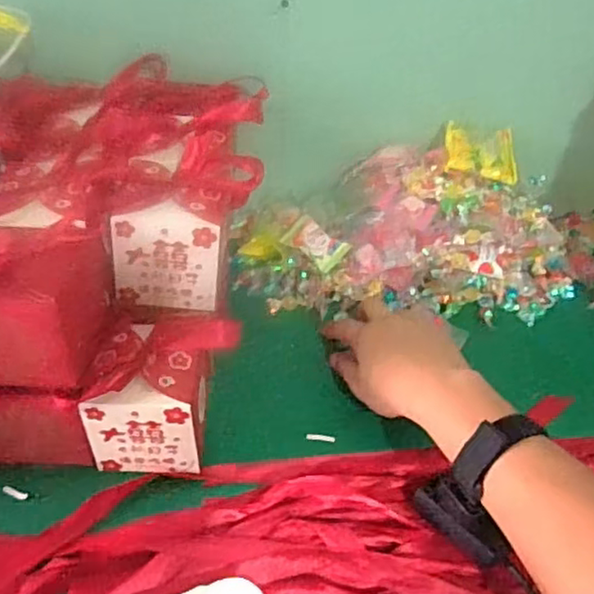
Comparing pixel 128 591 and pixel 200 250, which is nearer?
pixel 128 591

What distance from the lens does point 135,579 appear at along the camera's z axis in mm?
445

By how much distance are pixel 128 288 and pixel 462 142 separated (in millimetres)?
391

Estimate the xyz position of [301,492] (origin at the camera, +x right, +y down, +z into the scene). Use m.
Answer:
(0.003, 0.145, 0.482)

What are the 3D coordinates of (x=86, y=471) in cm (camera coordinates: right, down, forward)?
(-16.8, 13.9, 51.4)

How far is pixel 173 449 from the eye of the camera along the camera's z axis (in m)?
0.49

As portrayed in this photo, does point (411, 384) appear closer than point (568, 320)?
Yes

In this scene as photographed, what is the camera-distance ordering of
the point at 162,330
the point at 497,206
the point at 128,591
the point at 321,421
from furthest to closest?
the point at 497,206, the point at 321,421, the point at 162,330, the point at 128,591

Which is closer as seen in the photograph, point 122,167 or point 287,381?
point 122,167

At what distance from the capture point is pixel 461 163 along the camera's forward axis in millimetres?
693

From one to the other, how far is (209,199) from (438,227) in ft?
0.92

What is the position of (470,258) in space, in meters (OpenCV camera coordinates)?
(0.178, -0.040, 0.678)

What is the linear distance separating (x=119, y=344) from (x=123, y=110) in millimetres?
215

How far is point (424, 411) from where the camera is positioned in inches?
19.02

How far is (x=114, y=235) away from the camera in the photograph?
0.48 m

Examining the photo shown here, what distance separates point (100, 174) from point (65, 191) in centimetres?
3.1

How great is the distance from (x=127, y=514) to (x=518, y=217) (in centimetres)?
49.1

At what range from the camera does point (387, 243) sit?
2.193 feet

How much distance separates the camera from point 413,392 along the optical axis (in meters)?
0.49

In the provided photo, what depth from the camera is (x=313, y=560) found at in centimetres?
45.6

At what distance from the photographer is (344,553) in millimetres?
456

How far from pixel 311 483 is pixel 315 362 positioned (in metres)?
0.18

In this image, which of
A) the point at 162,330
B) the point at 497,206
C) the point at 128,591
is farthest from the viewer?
the point at 497,206
